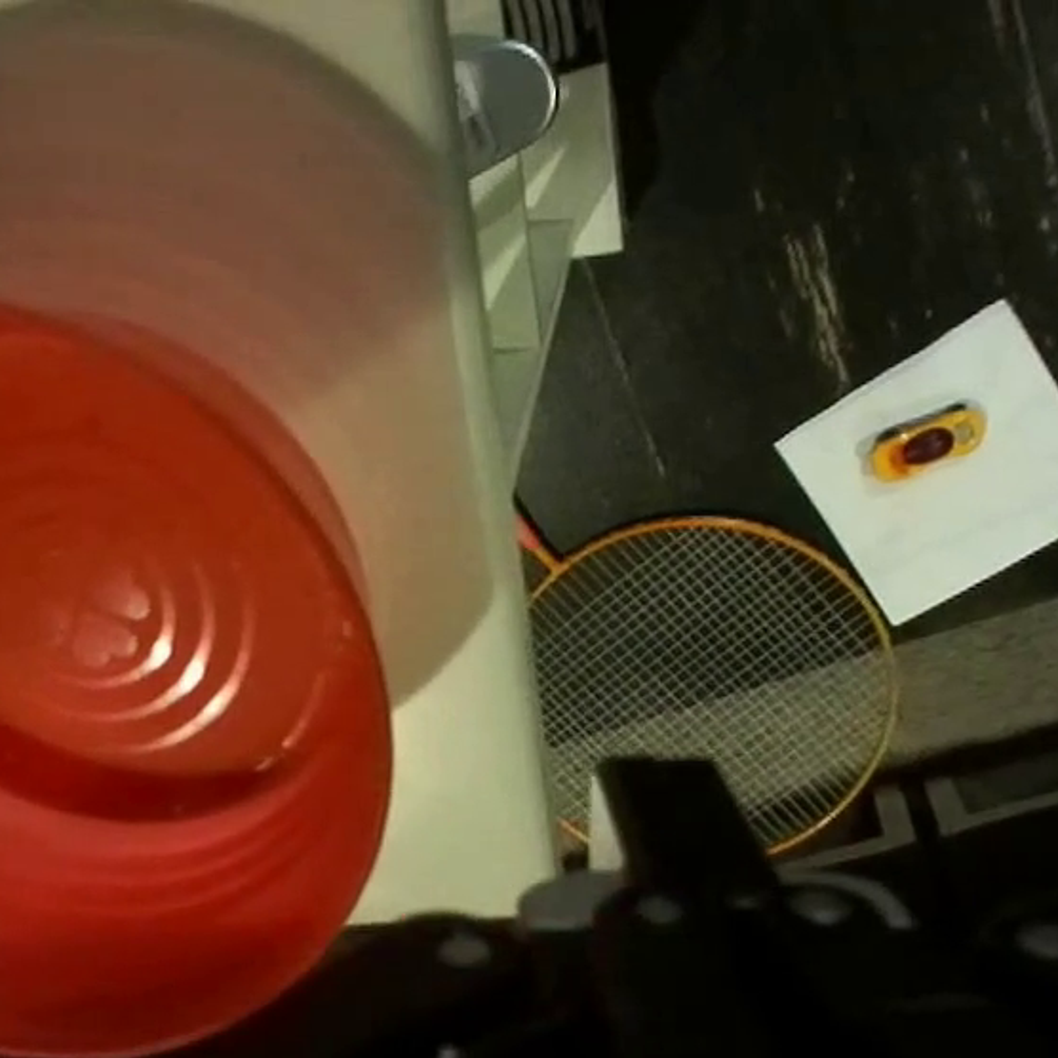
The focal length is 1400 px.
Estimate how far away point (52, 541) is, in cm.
23.2
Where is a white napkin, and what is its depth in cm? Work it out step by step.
Position in the image: (946, 526)
Edge pixels: (889, 370), (1010, 566)
Size in pixels = √((1010 − 889)² + (566 − 370)²) = 230 px
Actual size ≈ 16.4 cm
Distance = focal length × actual size / size in pixels = 1400 × 16.4 / 230 = 99.8 cm
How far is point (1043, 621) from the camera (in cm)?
142.9
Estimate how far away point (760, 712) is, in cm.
104.3
